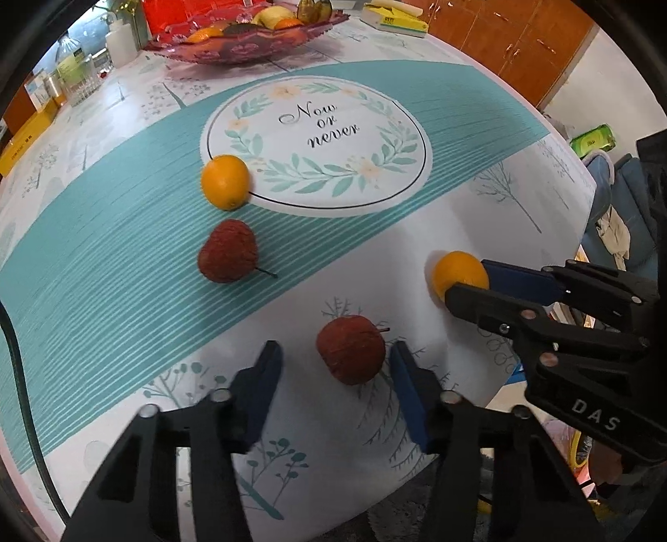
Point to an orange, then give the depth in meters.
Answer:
(457,273), 0.125 meters

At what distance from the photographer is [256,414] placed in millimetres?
76

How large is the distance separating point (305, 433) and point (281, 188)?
0.150 metres

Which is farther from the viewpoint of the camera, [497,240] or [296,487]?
[497,240]

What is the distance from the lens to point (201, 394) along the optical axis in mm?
114

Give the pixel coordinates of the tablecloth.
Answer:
(104, 259)

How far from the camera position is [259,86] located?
207mm

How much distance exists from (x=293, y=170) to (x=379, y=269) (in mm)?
93

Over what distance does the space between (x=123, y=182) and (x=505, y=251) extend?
0.322 m

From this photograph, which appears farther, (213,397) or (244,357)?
(244,357)

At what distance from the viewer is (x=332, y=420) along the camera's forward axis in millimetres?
120

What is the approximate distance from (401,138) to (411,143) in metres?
0.010

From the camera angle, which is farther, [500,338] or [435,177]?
[435,177]

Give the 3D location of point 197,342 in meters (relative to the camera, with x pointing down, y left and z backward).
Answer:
(0.033, 0.073, -0.123)

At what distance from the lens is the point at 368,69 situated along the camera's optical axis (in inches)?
9.77

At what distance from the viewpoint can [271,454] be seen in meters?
0.109

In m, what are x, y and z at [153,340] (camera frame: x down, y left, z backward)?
(0.033, 0.103, -0.119)

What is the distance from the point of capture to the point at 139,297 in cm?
12.5

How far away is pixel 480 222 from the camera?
0.178 meters
